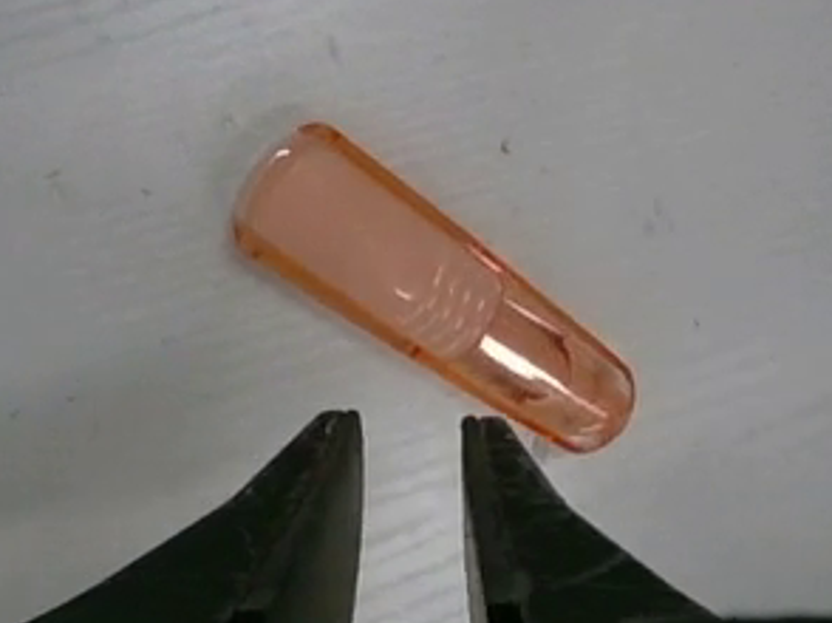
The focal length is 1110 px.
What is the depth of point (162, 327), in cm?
20.0
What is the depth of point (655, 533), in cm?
23.1
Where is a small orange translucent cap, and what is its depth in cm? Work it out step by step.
Pixel: (434, 287)
Opposite edges: (255, 171), (630, 420)
Apparent size = √((630 - 255)² + (420 - 171)²) = 450 px
Real size ≈ 8.6 cm
Distance from the camera = focal length × real size / apparent size = 1110 × 8.6 / 450 = 21.2 cm
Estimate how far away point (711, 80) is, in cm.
22.1
